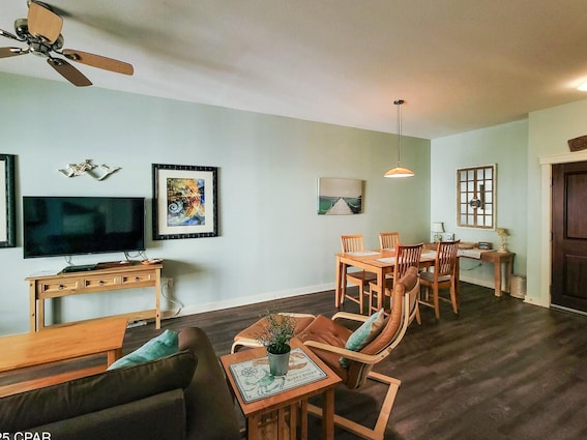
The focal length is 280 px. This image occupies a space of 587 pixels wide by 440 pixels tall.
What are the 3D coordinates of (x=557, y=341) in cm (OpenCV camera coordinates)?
(272, 124, 289)

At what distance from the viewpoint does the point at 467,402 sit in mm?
2037

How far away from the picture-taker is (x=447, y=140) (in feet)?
17.7

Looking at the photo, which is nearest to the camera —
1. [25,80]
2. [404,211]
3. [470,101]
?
[25,80]

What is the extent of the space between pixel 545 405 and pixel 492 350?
754 mm

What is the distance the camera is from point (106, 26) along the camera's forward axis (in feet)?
6.83

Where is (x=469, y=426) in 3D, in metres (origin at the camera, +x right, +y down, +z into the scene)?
(1.13, 1.31, 1.83)

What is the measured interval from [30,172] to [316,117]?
11.5 ft

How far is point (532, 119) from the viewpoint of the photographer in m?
3.87

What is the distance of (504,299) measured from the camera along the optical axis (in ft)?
13.6

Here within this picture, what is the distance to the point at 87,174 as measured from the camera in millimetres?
3197

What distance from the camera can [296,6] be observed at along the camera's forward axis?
182 cm

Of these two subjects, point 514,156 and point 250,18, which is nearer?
point 250,18

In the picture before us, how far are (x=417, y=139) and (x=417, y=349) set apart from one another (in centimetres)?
418

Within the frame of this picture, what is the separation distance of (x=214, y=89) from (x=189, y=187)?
126 centimetres

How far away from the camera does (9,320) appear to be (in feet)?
9.84

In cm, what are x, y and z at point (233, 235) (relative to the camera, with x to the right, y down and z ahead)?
(-83, 21, 397)

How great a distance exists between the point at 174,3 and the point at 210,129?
1968mm

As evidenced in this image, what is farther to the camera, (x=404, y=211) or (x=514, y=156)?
(x=404, y=211)

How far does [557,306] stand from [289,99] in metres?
4.48

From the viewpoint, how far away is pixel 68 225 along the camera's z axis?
9.97 feet

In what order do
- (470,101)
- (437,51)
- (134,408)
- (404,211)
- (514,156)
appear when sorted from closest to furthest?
(134,408), (437,51), (470,101), (514,156), (404,211)

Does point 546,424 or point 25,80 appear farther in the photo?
point 25,80
